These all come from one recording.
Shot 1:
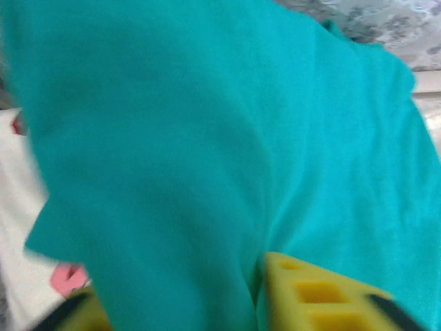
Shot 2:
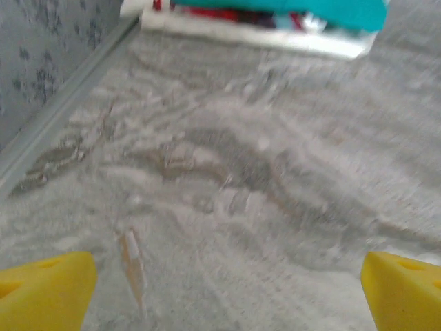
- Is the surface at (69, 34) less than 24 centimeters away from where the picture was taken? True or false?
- False.
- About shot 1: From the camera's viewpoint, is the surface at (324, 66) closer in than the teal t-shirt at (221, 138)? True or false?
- False.
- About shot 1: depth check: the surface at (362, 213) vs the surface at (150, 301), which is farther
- The surface at (362, 213).
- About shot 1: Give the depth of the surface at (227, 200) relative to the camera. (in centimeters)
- Around 8.6 centimeters.
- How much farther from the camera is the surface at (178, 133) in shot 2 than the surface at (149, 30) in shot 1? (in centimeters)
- 15.1 centimeters.
